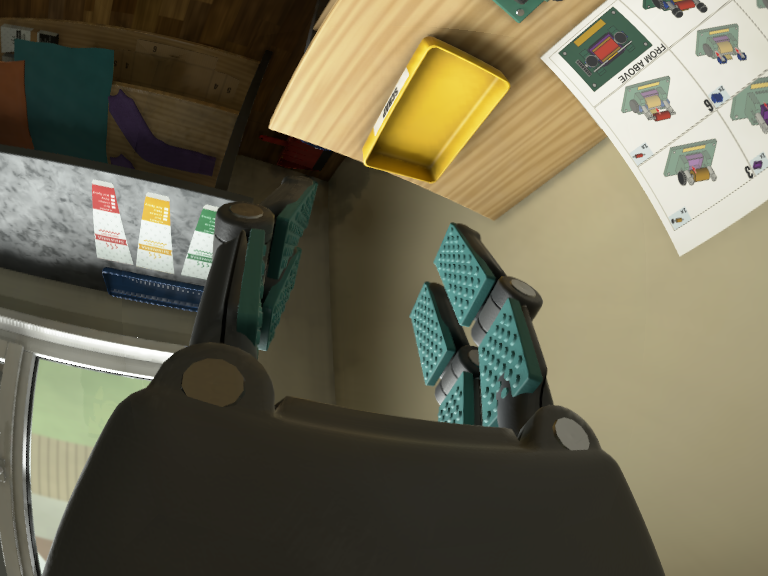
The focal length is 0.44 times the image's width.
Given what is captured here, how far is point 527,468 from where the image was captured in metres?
0.037

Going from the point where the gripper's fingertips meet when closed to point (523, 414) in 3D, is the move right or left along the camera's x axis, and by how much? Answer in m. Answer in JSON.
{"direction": "right", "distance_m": 0.034}

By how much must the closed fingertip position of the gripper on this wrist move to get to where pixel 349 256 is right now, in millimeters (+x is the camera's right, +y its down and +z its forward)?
(-118, -108, 1068)

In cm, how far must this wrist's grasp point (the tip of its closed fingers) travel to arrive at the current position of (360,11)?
32.7

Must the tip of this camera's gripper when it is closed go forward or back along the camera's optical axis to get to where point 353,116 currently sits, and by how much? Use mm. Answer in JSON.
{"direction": "forward", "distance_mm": 277}

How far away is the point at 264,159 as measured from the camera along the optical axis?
53.96 inches

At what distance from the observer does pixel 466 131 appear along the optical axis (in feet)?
1.377

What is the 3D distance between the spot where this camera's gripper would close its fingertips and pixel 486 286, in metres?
0.048

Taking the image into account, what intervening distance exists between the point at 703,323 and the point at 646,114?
27.6 centimetres

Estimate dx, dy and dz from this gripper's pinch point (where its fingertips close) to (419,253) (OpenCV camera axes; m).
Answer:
(0.097, -0.083, 0.725)

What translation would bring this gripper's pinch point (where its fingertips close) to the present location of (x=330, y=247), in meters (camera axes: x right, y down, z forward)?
(-0.216, -0.162, 1.237)

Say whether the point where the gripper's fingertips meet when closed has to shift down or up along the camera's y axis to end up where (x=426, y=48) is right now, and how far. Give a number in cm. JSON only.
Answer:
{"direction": "up", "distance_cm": 25.4}

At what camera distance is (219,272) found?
6.4 cm

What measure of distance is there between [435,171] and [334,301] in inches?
32.51

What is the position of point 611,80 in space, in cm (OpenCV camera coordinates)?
(27.0, -24.6, 27.7)

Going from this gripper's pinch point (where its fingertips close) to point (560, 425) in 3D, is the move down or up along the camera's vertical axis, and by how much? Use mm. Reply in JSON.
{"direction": "down", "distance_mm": 29}

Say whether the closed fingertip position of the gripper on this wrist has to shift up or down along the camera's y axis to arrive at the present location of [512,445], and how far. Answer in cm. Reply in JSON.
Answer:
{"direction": "down", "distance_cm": 3.1}

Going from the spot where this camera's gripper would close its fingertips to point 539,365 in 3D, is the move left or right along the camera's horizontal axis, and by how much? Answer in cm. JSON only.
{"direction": "right", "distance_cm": 4.0}

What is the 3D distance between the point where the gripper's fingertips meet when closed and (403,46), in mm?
336

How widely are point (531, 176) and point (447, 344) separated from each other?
533 mm
